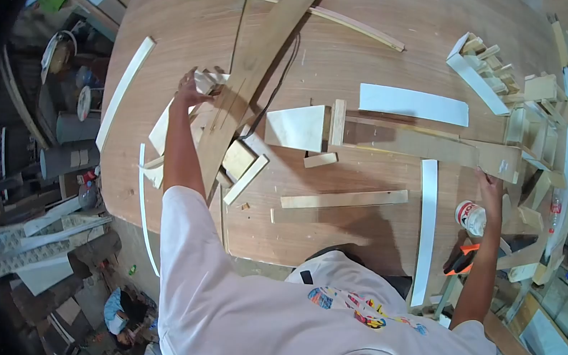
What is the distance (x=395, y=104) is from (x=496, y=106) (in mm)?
352

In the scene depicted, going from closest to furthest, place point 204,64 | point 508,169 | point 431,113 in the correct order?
point 508,169, point 431,113, point 204,64

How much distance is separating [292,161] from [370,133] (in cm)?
23.6

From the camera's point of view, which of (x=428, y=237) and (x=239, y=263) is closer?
(x=428, y=237)

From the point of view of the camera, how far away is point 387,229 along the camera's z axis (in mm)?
582

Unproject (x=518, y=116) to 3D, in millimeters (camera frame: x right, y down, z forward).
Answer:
(715, -197, 366)

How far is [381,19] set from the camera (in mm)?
480

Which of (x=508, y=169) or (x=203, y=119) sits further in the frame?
(x=203, y=119)

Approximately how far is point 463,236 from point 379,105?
510mm

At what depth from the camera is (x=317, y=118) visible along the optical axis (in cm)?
38.7

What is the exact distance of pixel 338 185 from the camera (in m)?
0.594

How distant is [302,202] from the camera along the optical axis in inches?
24.37

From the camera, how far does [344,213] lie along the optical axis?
60.0 centimetres

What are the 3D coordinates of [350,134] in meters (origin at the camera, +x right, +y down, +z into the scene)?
(0.145, -0.096, 0.463)

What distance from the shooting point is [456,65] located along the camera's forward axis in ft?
1.403

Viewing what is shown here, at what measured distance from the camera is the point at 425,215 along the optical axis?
53.2 centimetres

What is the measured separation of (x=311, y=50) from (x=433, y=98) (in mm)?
374

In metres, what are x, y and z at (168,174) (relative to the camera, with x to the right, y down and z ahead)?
(-0.195, -0.004, 0.335)

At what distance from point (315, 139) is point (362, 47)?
0.349 meters

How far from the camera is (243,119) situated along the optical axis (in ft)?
2.012

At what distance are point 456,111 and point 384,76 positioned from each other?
0.798 feet

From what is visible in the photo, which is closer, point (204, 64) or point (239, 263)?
point (204, 64)

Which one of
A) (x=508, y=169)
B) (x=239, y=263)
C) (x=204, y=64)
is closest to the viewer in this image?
(x=508, y=169)
